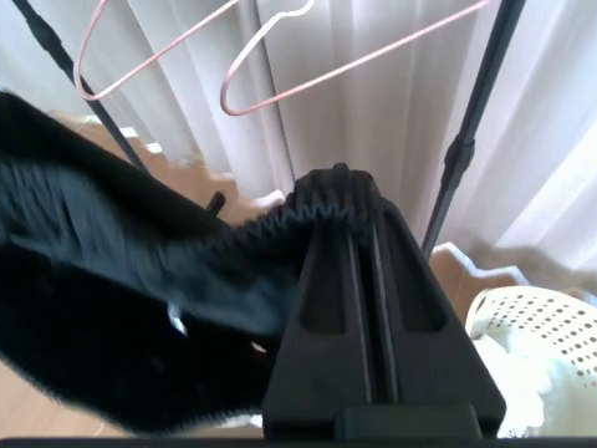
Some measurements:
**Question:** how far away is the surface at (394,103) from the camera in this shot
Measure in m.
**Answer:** 0.853 m

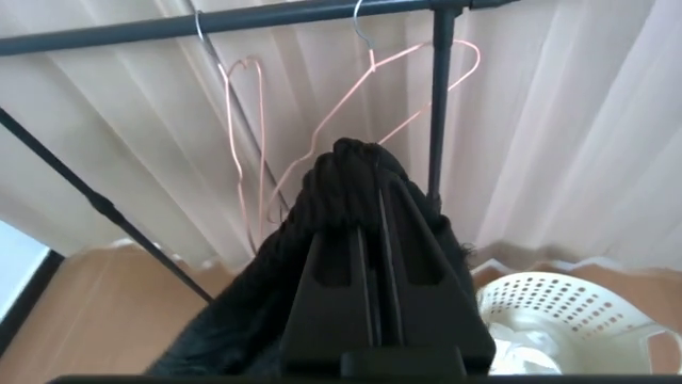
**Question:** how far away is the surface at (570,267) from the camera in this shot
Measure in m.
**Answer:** 1.289 m

